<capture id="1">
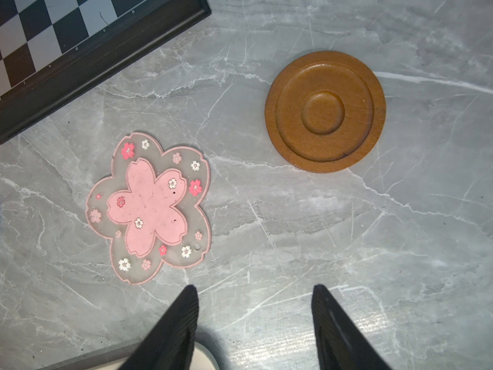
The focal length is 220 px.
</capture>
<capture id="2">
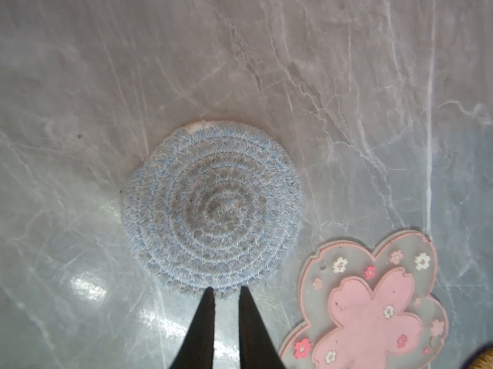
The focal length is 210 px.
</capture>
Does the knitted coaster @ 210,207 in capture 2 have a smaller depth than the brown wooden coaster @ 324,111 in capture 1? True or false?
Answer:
True
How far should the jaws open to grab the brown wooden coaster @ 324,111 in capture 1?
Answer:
11.0 cm
